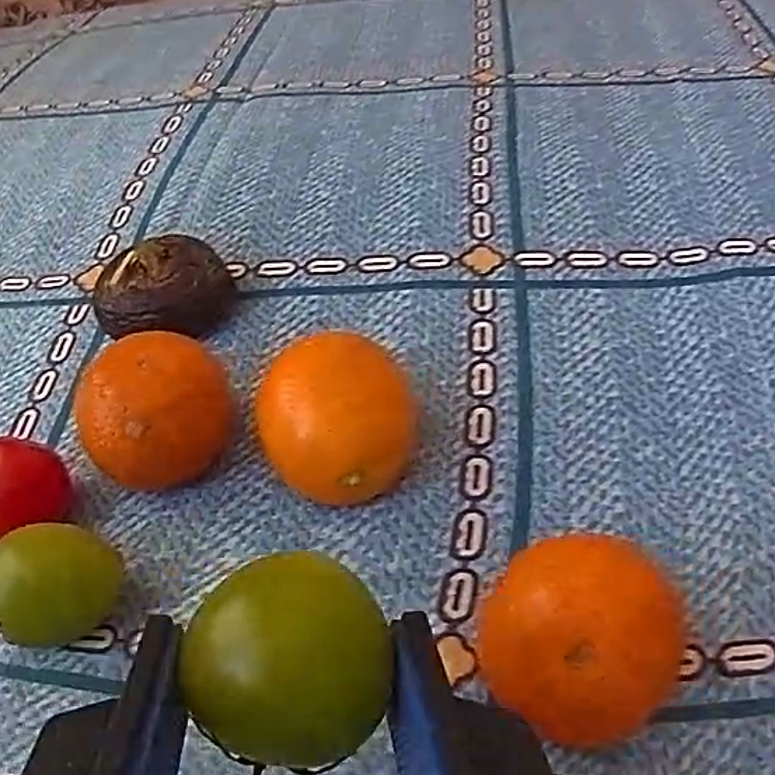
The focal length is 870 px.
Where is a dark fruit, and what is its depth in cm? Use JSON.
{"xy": [166, 282], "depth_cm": 24.2}
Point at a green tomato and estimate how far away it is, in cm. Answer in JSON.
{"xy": [49, 580], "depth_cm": 17.6}
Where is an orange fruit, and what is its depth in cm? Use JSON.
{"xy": [578, 636], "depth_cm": 13.6}
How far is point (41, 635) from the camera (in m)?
0.18
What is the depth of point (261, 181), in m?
0.30
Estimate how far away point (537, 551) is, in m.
0.15
